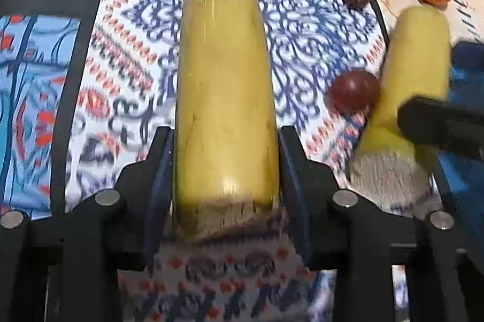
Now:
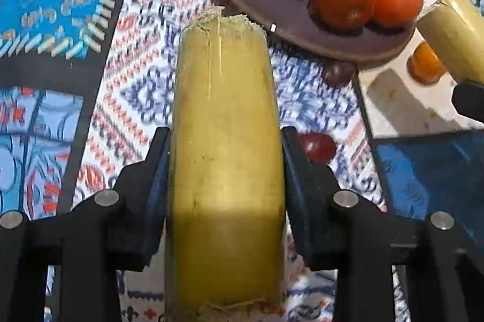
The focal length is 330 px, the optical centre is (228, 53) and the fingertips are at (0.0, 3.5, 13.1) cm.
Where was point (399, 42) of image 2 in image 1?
out of view
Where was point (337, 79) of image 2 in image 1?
out of view
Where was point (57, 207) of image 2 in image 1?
[53, 139]
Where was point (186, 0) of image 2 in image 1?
out of view
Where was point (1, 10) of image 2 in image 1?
out of view
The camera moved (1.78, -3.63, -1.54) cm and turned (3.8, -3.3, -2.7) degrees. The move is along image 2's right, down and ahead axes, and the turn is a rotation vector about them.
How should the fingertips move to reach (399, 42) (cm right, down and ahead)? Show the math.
Match in image 1: out of view, so can't triangulate
Depth by eye ≈ 22.8 cm
Right of the camera ≈ 13.1 cm
Down from the camera ≈ -0.8 cm
From the fingertips = (right, down, depth) − fingertips = (13.1, -0.8, 22.8) − (0.0, 3.5, 13.1) = (13.1, -4.3, 9.7) cm
Is that point where the fingertips would close? no
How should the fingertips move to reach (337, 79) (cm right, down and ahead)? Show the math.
Match in image 1: out of view, so can't triangulate
Depth by eye ≈ 20.0 cm
Right of the camera ≈ 6.9 cm
Down from the camera ≈ 1.7 cm
From the fingertips = (right, down, depth) − fingertips = (6.9, 1.7, 20.0) − (0.0, 3.5, 13.1) = (6.9, -1.8, 6.9) cm
Is that point where the fingertips would close? no
